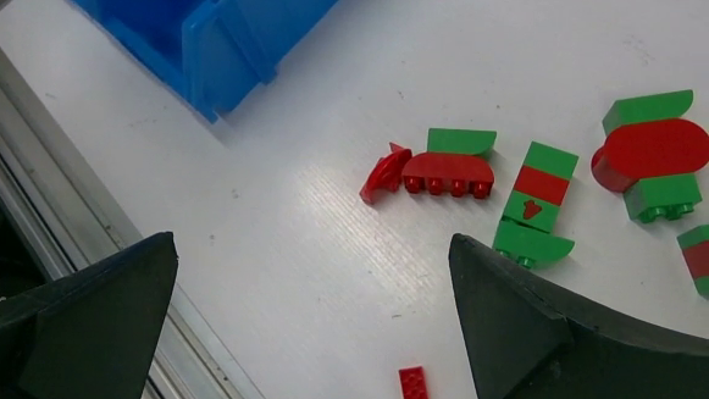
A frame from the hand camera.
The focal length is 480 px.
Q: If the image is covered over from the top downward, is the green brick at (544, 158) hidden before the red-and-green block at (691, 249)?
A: Yes
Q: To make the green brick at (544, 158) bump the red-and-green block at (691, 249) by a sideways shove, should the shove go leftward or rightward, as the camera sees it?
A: Rightward
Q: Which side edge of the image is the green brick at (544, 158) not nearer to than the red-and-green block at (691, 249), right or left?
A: Right
